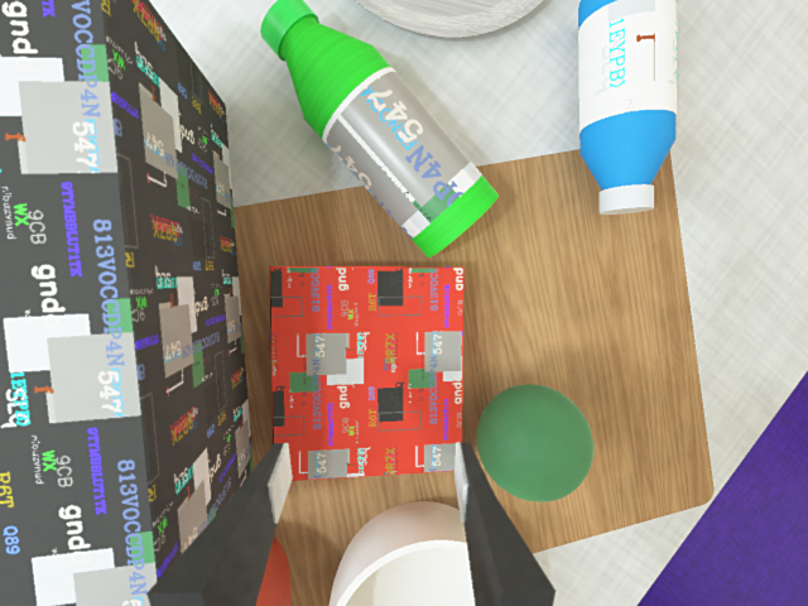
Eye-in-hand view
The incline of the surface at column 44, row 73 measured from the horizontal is 0 degrees.
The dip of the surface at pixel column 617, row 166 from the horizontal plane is 54 degrees.
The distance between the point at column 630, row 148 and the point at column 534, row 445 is 17.5 centimetres.
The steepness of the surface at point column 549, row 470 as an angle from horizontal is 10 degrees.
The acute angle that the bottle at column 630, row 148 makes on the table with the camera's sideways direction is 88 degrees.
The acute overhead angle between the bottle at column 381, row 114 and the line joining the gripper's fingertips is 47 degrees.
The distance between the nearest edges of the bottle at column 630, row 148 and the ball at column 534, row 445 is 11.4 centimetres.
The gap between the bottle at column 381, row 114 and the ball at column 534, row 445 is 9.4 centimetres.
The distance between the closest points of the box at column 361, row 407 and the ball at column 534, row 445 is 0.9 centimetres.
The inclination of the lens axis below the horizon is 82 degrees.
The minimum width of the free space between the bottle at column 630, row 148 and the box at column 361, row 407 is 9.5 centimetres.
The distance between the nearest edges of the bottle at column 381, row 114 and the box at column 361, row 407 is 0.5 centimetres.
